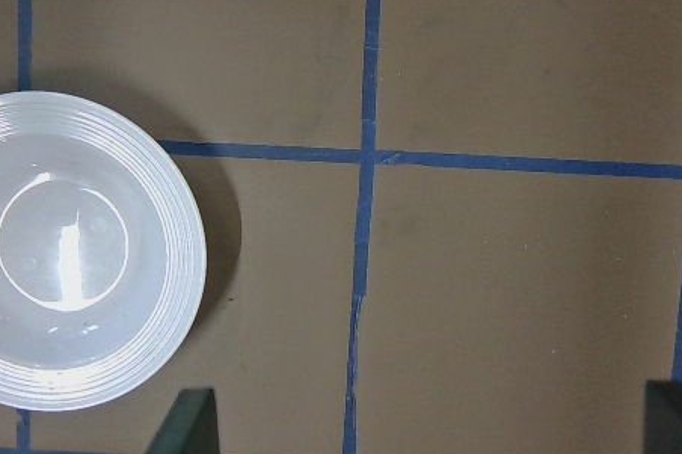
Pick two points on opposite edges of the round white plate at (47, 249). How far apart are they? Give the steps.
Actual size ~ 22.2 cm
Edge pixels: (46, 92), (46, 409)
Size in pixels = 409 - 92 = 317 px
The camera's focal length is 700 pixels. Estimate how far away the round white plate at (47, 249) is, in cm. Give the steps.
Distance = focal length * actual size / size in pixels = 700 * 22.2 / 317 = 49.0 cm
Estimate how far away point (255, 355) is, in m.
0.519
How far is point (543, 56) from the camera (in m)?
0.494
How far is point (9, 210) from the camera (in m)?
0.499
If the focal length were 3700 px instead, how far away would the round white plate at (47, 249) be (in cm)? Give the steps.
Distance = focal length * actual size / size in pixels = 3700 * 22.2 / 317 = 259.1 cm
